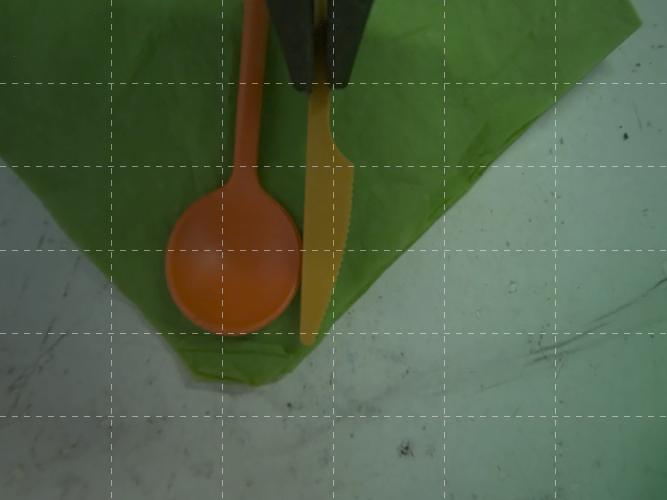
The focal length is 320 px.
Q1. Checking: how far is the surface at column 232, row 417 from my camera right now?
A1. 110 millimeters or so.

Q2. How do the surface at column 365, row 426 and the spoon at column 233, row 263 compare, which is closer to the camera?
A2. Closer: the spoon at column 233, row 263

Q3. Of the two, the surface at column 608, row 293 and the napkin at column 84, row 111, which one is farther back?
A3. The more distant is the surface at column 608, row 293.

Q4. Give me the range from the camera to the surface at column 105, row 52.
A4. Its depth is about 99 millimeters.

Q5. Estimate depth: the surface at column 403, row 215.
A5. Somewhere near 115 millimeters.

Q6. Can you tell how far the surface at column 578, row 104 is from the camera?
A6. Depth: 134 millimeters.

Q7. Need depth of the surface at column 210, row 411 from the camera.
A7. The surface at column 210, row 411 sits about 109 millimeters away.

